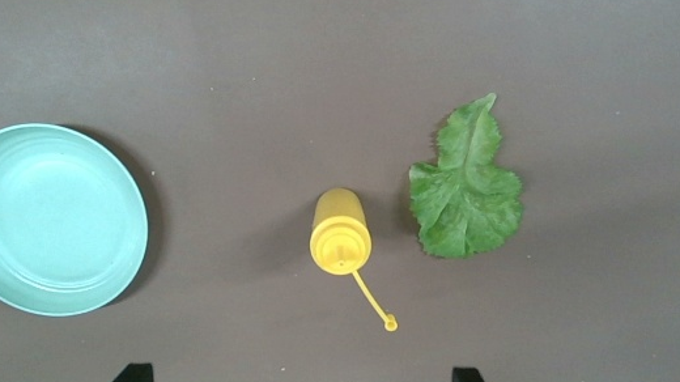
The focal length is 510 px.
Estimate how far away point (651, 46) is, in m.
0.500
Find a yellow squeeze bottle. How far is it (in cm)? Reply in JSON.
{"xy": [341, 241], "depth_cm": 38.1}
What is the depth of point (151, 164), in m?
0.517
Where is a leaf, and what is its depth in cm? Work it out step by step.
Position in the image: (466, 208)
Endpoints: (445, 125), (482, 252)
Apparent size = sqrt((482 - 445)^2 + (252 - 125)^2) = 132 px
Physical size: about 14.1 cm
Depth = focal length * physical size / apparent size = 510 * 14.1 / 132 = 54.5 cm
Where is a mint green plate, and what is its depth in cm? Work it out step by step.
Position in the image: (45, 211)
Endpoints: (47, 124), (47, 314)
Apparent size = 314 - 124 = 190 px
Physical size: about 19.7 cm
Depth = focal length * physical size / apparent size = 510 * 19.7 / 190 = 52.9 cm
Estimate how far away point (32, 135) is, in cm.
49.1
